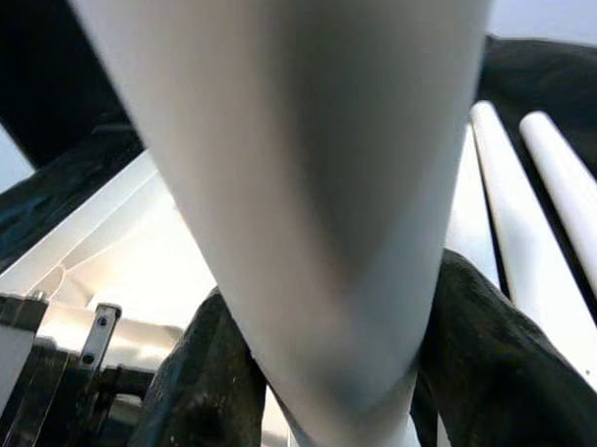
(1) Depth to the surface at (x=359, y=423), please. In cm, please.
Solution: ~7.1 centimeters
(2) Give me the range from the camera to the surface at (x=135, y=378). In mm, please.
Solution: ~178 millimeters
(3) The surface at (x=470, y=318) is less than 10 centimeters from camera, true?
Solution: yes
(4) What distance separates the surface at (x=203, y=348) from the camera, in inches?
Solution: ~2.4 inches
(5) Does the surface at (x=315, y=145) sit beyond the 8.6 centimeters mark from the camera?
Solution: no
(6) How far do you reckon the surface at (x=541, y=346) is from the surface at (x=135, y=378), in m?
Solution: ~0.171 meters
